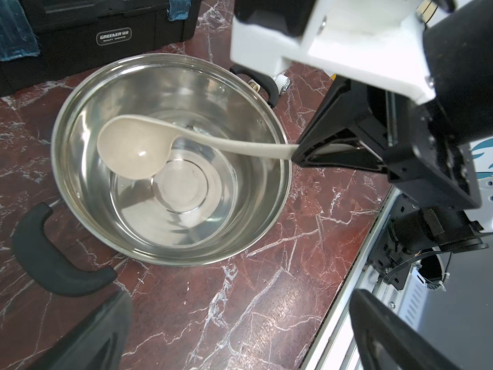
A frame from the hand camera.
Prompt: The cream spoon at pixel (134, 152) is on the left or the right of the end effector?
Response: It's left for the cream spoon at pixel (134, 152).

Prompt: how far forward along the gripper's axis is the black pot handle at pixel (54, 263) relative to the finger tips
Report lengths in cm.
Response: Approximately 5.9 centimetres.

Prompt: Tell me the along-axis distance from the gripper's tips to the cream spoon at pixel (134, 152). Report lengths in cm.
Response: Around 20.3 centimetres forward.

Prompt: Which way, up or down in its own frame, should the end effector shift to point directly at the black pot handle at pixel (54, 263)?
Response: The gripper should go down.

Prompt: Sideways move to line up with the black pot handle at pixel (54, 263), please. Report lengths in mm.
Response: Best guess: 136 millimetres left.

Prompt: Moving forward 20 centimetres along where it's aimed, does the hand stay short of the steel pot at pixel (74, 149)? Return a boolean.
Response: false

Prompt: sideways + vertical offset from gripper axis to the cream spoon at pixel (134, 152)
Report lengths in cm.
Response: Move the gripper 13.2 centimetres left and 2.4 centimetres down.

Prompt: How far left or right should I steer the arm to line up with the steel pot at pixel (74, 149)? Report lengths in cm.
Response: That's 17.2 centimetres left.

